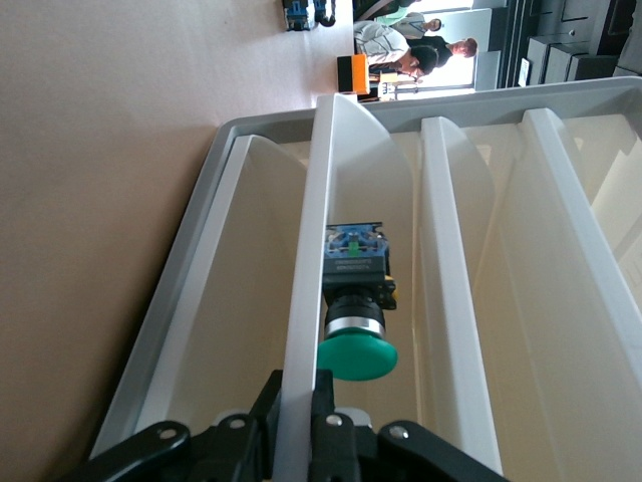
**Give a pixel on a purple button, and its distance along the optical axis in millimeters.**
There isn't a purple button in this view.

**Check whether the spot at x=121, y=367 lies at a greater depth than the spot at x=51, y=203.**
yep

